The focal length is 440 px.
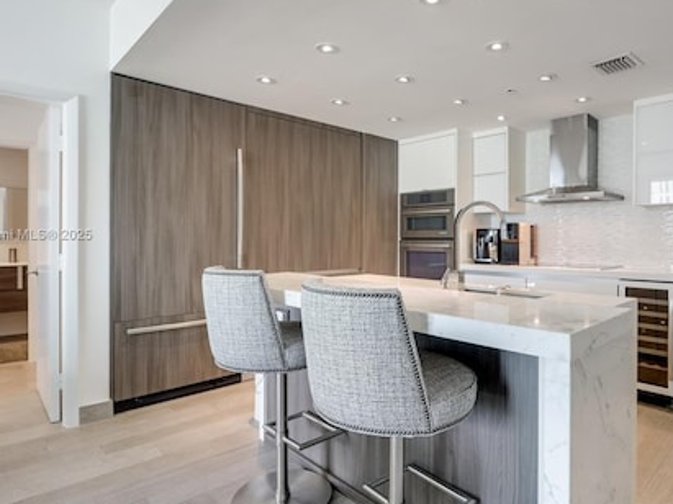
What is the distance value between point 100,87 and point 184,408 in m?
2.27

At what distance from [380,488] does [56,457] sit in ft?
6.26

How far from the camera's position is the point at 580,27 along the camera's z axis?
2060mm

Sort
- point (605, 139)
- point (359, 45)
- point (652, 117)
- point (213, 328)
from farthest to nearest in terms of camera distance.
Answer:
point (605, 139) > point (652, 117) > point (359, 45) > point (213, 328)

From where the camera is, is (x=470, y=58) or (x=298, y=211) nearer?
(x=470, y=58)

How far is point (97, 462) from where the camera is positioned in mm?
2673

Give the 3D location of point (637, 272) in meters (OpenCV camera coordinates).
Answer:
(2.23, 0.15, 2.96)

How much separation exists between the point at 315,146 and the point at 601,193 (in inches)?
104

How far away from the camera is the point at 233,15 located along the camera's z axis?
7.37ft

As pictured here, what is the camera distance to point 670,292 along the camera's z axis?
277 cm

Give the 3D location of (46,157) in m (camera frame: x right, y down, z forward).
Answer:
(-1.99, -0.67, 3.45)

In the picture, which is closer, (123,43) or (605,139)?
(123,43)

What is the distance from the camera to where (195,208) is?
141 inches

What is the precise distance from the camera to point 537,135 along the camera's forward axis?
169 inches

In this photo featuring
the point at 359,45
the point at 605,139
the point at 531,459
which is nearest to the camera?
the point at 531,459

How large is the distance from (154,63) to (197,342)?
6.60ft

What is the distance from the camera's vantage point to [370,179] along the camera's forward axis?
4698mm

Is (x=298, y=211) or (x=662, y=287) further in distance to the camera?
(x=298, y=211)

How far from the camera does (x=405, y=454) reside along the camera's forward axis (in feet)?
5.98

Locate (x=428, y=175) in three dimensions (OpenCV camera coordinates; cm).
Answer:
(101, -82, 464)

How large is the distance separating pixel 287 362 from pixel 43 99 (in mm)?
2463

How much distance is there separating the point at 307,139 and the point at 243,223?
103cm

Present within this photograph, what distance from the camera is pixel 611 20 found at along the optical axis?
1970mm
